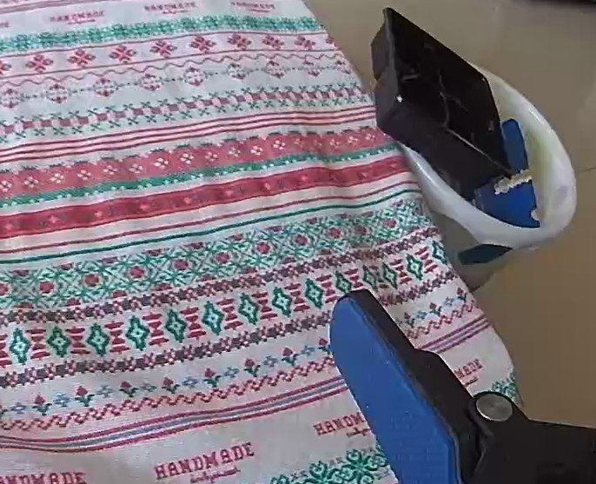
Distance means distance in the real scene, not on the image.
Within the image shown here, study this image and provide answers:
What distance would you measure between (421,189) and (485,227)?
0.052 meters

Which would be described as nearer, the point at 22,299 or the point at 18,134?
the point at 22,299

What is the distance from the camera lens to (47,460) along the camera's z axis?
17.8 cm

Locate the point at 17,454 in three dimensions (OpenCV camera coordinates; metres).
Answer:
(-0.099, 0.087, 0.173)

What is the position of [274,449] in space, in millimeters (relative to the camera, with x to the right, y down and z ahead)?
(-5, 88, 216)

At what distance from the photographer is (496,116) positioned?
394 mm

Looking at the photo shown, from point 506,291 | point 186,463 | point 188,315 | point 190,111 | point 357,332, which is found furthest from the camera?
point 506,291

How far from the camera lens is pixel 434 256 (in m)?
0.309

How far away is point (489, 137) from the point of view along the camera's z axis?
377mm

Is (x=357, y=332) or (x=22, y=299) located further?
(x=22, y=299)

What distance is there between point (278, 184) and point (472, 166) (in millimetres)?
147

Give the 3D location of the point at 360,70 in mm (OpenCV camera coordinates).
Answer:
(116, -278, 867)

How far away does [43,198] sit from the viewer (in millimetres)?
250

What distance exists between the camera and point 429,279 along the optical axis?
30.0 cm

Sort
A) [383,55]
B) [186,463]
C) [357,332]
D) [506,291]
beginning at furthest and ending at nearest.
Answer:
[506,291]
[383,55]
[186,463]
[357,332]

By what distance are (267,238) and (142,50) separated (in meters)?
0.160

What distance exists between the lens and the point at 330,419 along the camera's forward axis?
0.232m

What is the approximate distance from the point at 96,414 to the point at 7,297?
7.0 centimetres

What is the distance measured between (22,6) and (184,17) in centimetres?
12.3

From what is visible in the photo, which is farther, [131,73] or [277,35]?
[277,35]

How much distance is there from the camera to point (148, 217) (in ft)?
0.864

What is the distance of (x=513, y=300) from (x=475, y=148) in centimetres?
43.1

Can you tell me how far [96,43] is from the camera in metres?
0.320
